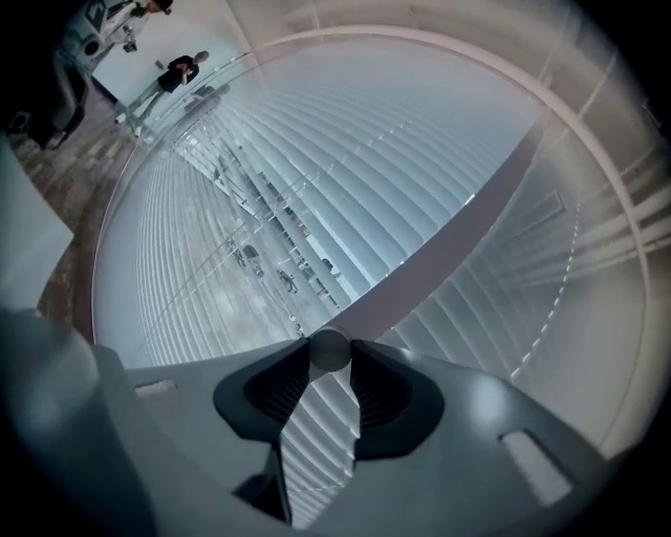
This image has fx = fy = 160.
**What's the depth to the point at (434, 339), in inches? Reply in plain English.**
The distance between the lens and the point at (434, 339) is 5.4 inches.

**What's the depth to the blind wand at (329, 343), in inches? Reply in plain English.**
The distance between the lens and the blind wand at (329, 343) is 4.2 inches.

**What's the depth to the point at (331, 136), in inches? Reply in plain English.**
The distance between the lens and the point at (331, 136) is 8.8 inches.

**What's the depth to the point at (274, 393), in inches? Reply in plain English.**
The distance between the lens and the point at (274, 393) is 2.7 inches.

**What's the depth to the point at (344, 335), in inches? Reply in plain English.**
The distance between the lens and the point at (344, 335) is 4.2 inches.

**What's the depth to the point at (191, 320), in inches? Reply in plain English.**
The distance between the lens and the point at (191, 320) is 7.6 inches.

